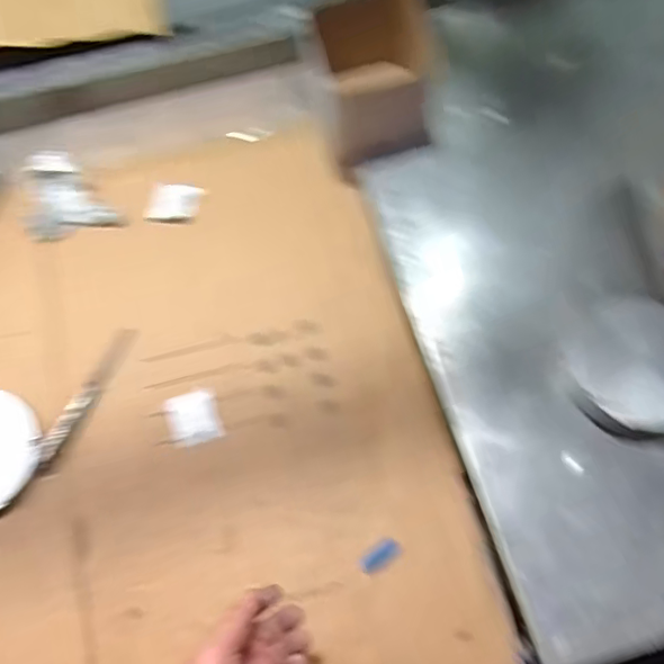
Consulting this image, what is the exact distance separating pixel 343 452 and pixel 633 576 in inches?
12.13

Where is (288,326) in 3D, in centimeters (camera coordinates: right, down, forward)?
(-5.0, -0.6, 71.6)

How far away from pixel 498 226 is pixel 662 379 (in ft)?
0.801

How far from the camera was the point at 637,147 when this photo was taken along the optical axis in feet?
2.283

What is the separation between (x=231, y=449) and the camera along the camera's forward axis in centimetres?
67.7

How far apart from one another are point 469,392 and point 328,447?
16.5 centimetres

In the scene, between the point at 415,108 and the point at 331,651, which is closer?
the point at 331,651

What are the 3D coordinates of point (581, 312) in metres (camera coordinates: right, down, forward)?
(0.273, -0.022, 0.685)

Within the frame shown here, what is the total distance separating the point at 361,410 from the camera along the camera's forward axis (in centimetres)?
68.6

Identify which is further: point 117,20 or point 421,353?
point 117,20

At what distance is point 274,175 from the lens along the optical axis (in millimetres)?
770

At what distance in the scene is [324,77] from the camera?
0.673m

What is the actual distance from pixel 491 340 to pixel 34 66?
650 mm

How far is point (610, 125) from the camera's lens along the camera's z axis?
0.726m

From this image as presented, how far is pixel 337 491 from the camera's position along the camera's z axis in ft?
2.192

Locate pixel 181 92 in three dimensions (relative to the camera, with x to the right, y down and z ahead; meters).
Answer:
(-0.196, -0.311, 0.813)

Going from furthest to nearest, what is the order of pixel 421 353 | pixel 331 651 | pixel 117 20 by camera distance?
pixel 117 20, pixel 421 353, pixel 331 651

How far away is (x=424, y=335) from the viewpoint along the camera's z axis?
0.690 m

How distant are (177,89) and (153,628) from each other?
639 millimetres

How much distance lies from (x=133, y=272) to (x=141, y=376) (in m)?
0.128

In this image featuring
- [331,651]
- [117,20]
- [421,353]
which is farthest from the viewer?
[117,20]

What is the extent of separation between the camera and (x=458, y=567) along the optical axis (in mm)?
634

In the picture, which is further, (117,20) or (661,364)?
(117,20)
